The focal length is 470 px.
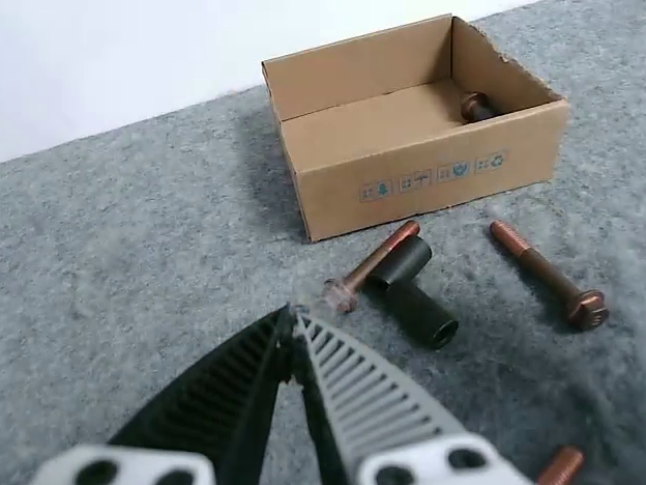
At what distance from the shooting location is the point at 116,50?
1.284 feet

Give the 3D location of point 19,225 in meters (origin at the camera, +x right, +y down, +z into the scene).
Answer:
(-0.226, -0.013, 0.347)

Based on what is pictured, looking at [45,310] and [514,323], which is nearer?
[514,323]

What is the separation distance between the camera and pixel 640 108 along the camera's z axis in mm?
313

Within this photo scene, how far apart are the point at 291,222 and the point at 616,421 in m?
0.19

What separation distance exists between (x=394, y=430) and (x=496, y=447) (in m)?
0.12

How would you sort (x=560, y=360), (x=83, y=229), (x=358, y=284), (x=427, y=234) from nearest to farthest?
(x=560, y=360) → (x=358, y=284) → (x=427, y=234) → (x=83, y=229)

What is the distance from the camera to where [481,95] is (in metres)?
0.33

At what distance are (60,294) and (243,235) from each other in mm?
117

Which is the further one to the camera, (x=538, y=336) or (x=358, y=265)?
(x=358, y=265)

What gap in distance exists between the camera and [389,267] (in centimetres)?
23.6

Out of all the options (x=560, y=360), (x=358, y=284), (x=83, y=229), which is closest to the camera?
(x=560, y=360)

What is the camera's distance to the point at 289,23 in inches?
16.35

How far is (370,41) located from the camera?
1.153 feet

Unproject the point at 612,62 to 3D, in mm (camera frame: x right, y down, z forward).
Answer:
(222, -138, 359)

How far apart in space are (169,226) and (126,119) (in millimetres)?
170

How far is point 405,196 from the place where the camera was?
0.27 meters

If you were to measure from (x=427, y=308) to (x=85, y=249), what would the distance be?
23.0 cm

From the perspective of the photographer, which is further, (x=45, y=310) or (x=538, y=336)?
(x=45, y=310)

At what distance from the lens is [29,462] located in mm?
211

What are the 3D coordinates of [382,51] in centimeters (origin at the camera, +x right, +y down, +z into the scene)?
(4.5, -14.6, 35.8)

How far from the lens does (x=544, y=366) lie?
20.2 cm

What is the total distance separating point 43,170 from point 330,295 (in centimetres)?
30.5
